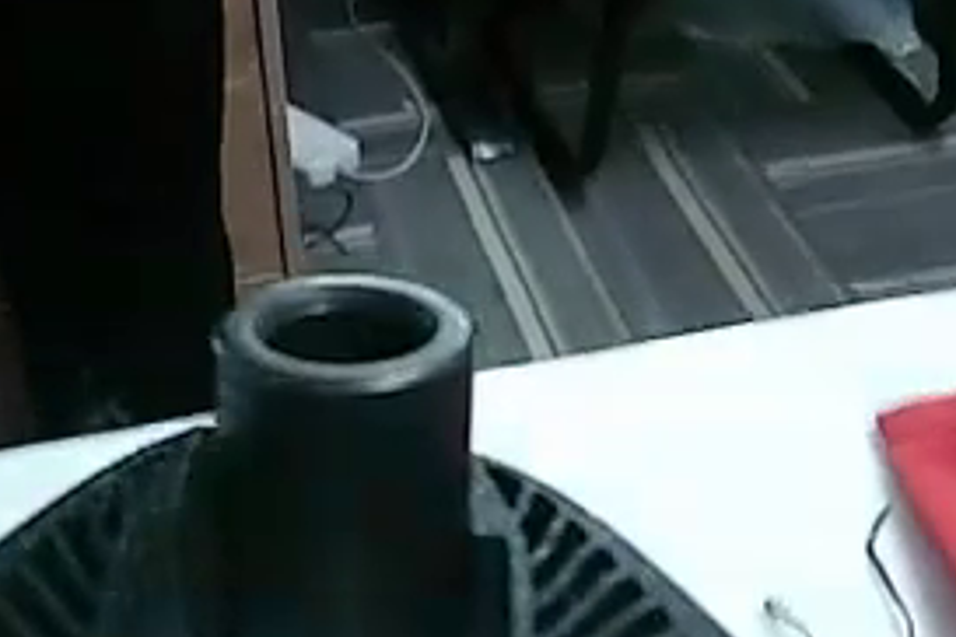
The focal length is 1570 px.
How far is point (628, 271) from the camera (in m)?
1.586
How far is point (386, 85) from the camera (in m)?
1.885
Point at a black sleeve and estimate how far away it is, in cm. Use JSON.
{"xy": [344, 432], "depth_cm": 12.7}
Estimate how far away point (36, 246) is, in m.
1.003
